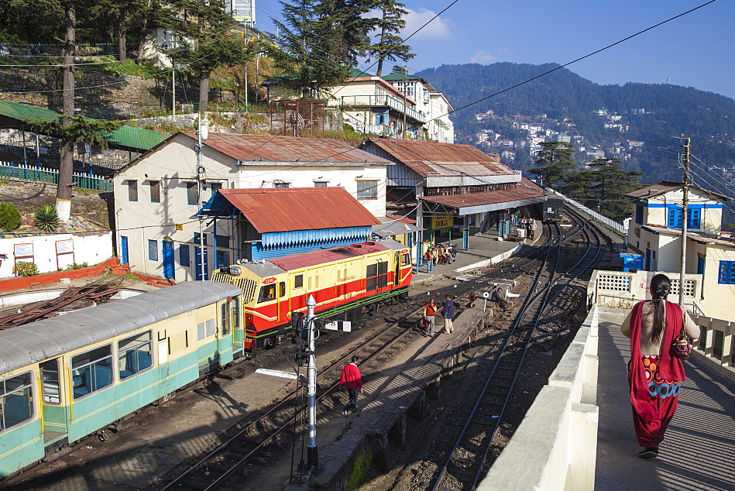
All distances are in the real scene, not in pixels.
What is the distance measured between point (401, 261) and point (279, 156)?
26.2ft

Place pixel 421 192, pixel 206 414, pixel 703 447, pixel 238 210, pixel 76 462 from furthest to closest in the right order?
pixel 421 192, pixel 238 210, pixel 206 414, pixel 76 462, pixel 703 447

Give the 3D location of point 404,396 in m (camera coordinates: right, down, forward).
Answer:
(1.00, 4.07, 14.85)

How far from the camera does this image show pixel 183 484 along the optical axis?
10.7 metres

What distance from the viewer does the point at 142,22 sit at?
42333mm

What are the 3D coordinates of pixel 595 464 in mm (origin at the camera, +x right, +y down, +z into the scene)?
(2155, 2070, 5216)

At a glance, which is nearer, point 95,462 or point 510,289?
point 95,462

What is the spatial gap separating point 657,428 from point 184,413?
1139 cm

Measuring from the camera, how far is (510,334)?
2213cm

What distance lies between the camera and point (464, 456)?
12812 mm

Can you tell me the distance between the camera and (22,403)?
33.4 feet

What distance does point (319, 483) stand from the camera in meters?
10.1

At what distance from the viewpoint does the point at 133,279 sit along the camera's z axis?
27.6 metres

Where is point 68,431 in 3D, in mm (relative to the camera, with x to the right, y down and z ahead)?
(-5979, 3723, 10934)

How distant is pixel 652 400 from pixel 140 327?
10.9 m

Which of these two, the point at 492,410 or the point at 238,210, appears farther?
the point at 238,210

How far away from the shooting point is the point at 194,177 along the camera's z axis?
2520 centimetres

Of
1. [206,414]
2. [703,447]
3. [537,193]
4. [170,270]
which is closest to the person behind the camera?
[703,447]

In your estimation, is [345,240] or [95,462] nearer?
[95,462]

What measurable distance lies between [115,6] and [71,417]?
3115 centimetres

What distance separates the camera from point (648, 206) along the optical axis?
103 ft

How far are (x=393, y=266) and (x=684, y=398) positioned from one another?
54.1 ft

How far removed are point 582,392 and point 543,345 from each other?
15.3 m
